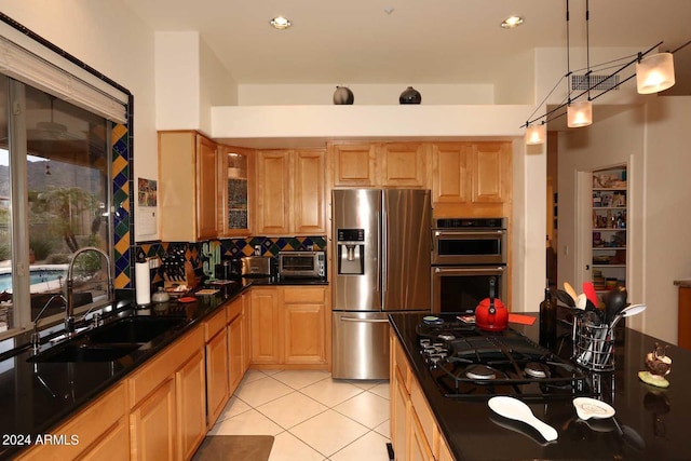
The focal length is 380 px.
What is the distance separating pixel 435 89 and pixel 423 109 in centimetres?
83

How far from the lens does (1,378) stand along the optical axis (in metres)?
1.37

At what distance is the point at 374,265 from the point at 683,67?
3.60 m

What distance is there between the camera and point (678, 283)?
3.41 meters

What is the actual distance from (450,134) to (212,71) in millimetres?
2126

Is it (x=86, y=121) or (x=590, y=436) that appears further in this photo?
(x=86, y=121)

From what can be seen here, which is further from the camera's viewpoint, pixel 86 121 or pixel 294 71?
pixel 294 71

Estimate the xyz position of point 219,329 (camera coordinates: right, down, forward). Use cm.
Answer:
(-90, 71, 270)

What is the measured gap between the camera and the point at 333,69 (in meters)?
3.58

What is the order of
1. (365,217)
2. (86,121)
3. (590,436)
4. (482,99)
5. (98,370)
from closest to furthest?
(590,436), (98,370), (86,121), (365,217), (482,99)

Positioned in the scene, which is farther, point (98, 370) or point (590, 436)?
point (98, 370)

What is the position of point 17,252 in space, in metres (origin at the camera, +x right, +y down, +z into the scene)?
(-1.59, 0.10, 1.84)

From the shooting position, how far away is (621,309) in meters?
1.37

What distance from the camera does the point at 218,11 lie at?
2609mm

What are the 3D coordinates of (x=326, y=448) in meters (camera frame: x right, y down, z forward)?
(-0.12, 1.41, 2.46)

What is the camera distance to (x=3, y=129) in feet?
5.75

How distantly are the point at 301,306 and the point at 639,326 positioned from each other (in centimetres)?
317

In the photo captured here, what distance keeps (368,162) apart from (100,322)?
2409 mm

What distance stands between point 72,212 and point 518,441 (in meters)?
2.51

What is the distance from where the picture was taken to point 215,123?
328 centimetres

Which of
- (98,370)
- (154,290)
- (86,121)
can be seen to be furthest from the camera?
(154,290)

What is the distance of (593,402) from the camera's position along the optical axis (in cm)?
112

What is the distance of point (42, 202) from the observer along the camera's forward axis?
201 cm
